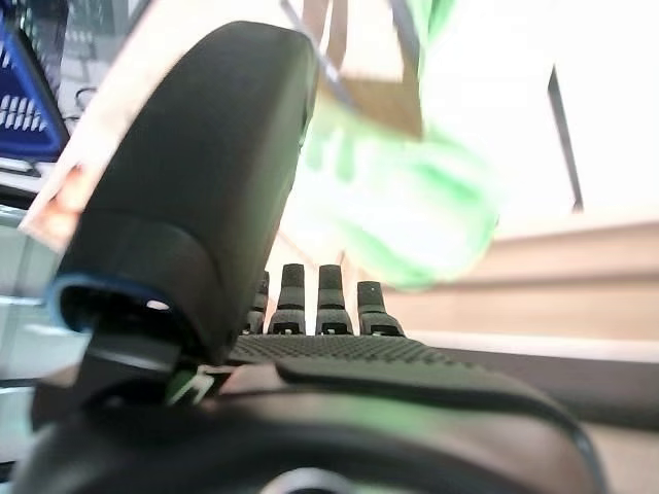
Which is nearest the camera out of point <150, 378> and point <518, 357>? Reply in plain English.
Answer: The nearer one is point <150, 378>.
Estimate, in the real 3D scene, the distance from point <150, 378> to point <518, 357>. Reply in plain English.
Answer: About 331 mm apart.
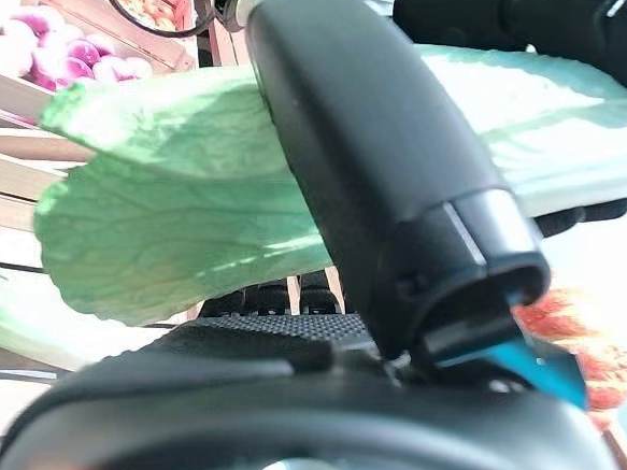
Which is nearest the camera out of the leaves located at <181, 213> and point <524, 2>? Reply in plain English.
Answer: The nearer one is the leaves located at <181, 213>.
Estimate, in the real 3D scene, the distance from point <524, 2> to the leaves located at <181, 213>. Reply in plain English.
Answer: About 149 mm apart.
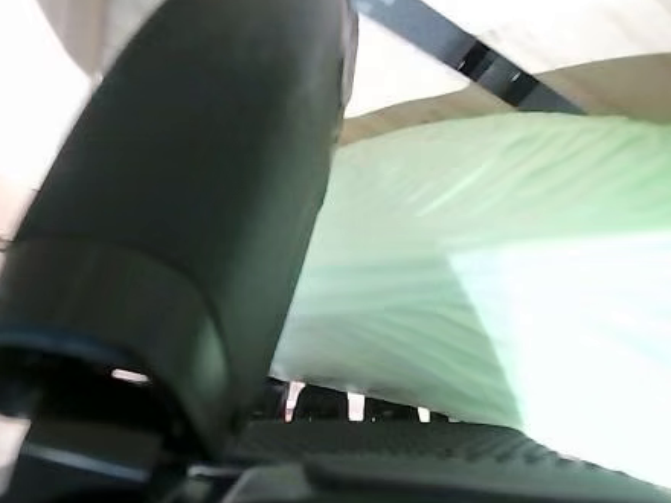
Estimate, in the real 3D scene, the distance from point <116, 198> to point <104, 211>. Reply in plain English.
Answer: About 2 mm apart.
